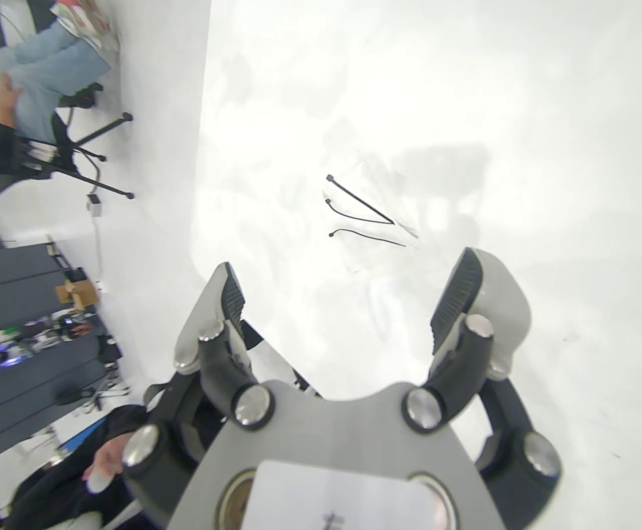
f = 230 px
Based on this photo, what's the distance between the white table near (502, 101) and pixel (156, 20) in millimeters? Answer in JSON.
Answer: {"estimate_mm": 1913}
